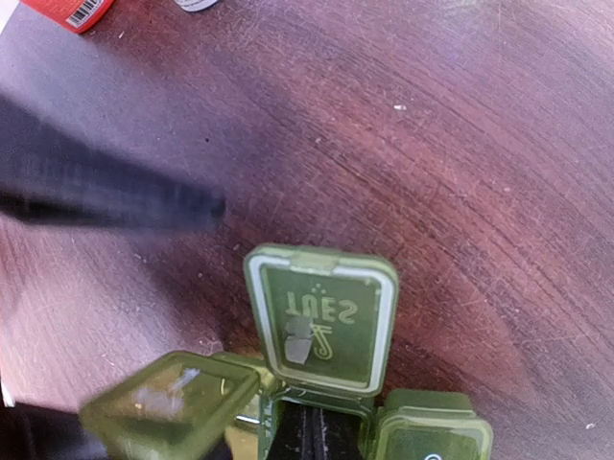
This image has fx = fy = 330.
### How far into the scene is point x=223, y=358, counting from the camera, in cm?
9.2

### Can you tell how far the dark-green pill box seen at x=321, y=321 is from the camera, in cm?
6.4

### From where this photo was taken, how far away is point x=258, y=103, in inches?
4.4

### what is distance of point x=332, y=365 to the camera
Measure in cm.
7.0

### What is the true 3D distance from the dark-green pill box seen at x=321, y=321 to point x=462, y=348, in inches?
2.0

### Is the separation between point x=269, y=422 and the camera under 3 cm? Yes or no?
No.

